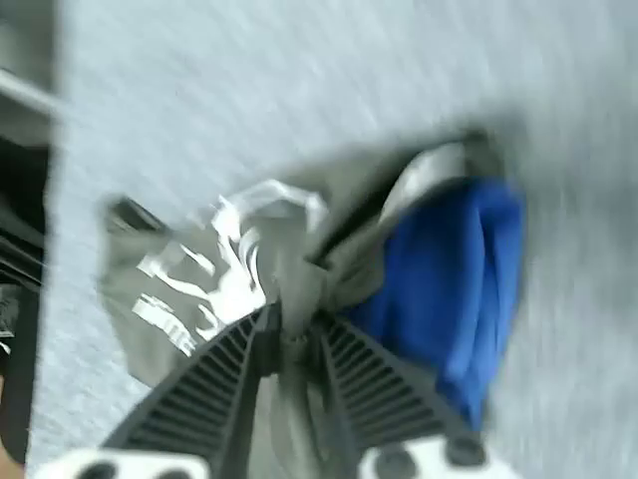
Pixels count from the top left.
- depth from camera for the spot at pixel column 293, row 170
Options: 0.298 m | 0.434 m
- 0.298 m
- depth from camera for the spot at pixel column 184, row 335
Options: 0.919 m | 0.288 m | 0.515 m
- 0.288 m
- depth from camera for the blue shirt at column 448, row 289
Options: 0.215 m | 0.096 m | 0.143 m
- 0.215 m
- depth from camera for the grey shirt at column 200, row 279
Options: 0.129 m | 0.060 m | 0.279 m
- 0.279 m
